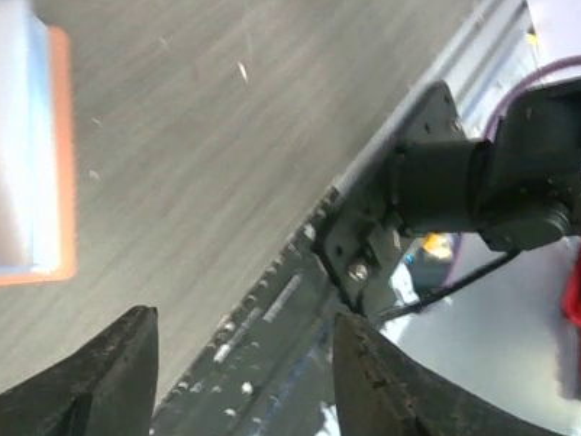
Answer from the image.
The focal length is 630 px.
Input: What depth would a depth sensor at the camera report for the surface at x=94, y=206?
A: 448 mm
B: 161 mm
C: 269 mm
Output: C: 269 mm
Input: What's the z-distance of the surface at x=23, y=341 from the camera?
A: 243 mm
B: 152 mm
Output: A: 243 mm
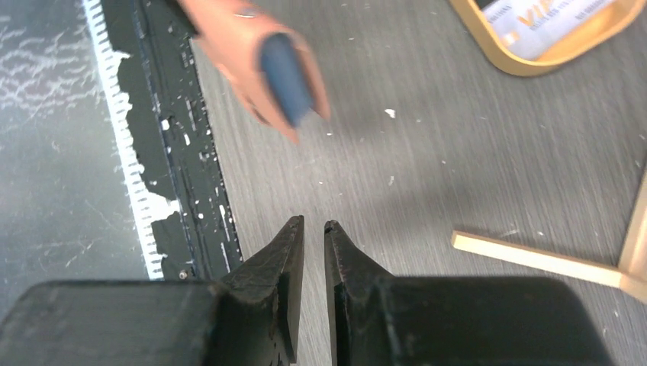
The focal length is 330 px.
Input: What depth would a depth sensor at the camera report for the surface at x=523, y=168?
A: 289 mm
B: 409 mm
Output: A: 289 mm
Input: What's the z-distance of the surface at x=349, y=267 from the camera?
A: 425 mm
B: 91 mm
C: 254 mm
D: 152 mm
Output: B: 91 mm
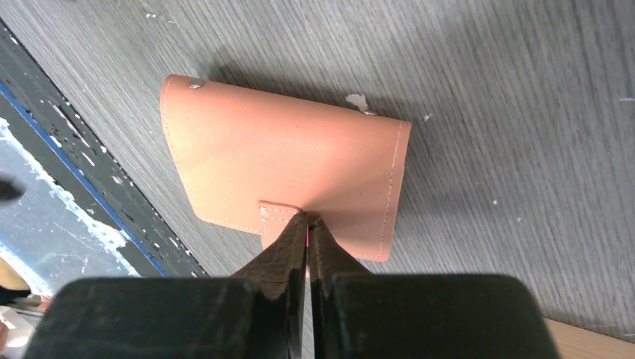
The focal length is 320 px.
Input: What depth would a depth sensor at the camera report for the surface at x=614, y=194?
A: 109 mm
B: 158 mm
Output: A: 109 mm
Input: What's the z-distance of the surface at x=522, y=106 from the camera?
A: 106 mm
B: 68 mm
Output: A: 106 mm
